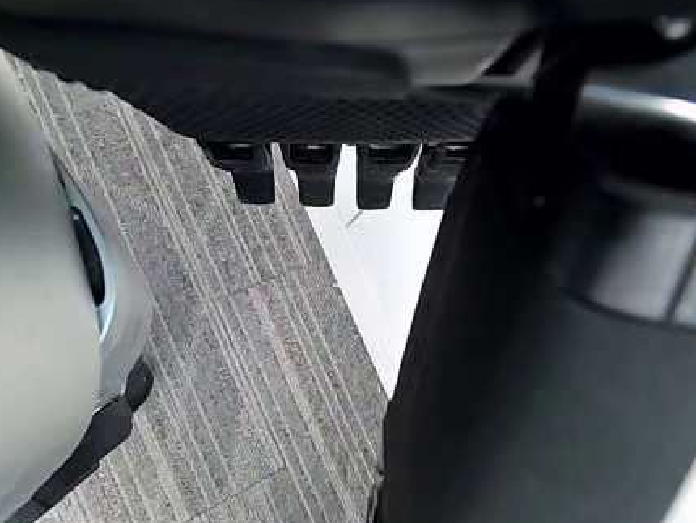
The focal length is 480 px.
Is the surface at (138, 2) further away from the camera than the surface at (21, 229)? No
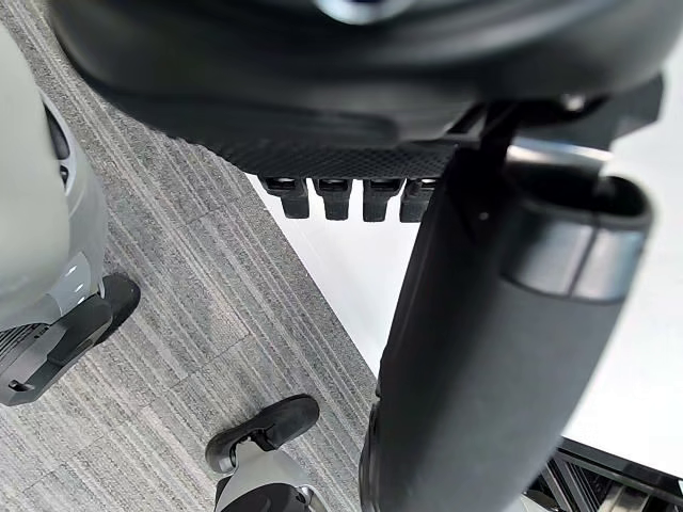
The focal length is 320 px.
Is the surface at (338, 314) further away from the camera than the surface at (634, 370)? Yes
